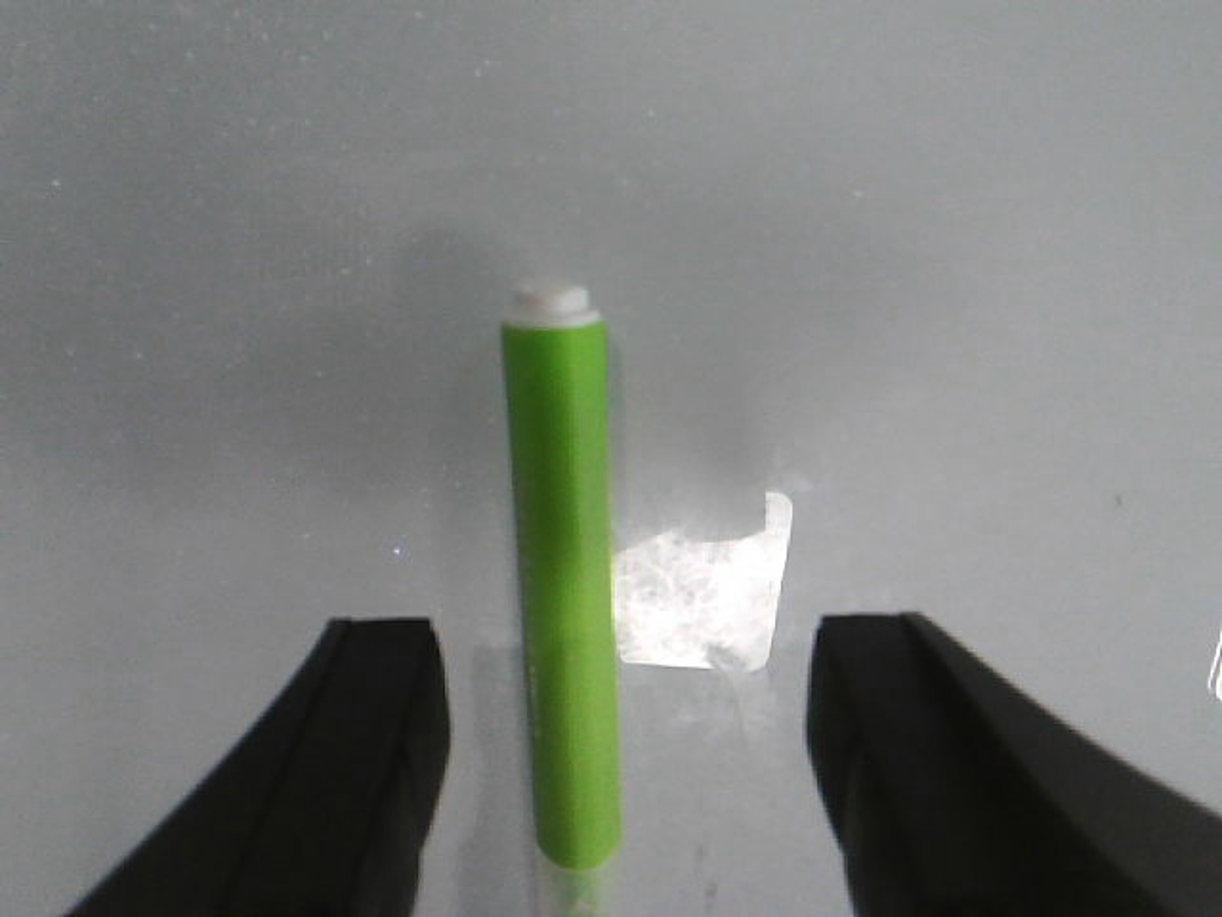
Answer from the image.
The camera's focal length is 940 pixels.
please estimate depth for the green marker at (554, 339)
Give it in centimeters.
13.8 cm.
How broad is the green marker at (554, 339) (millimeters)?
roughly 15 mm
